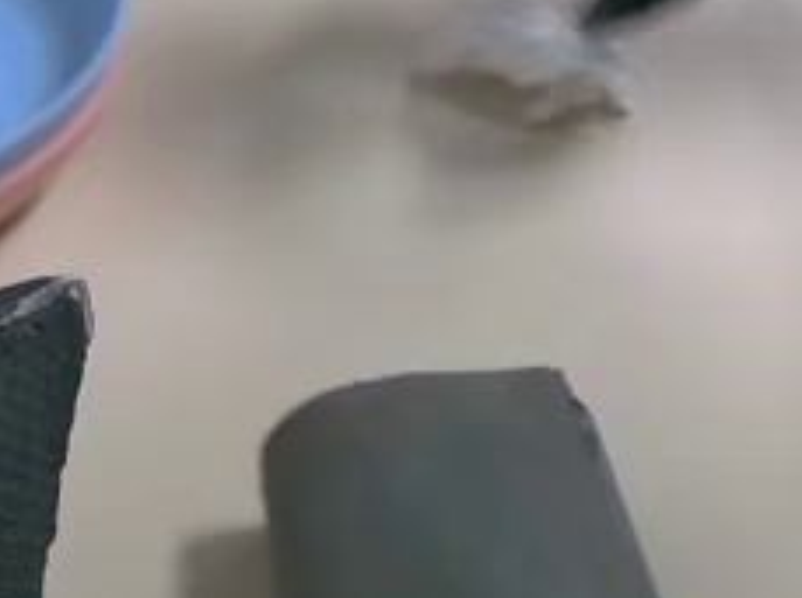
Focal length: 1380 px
What depth does the camera see the small white scrap at (520, 61) at? 37.2 centimetres
the small white scrap at (520, 61) how wide 3.5 centimetres
Guess the length of the small white scrap at (520, 61). 5.6 centimetres
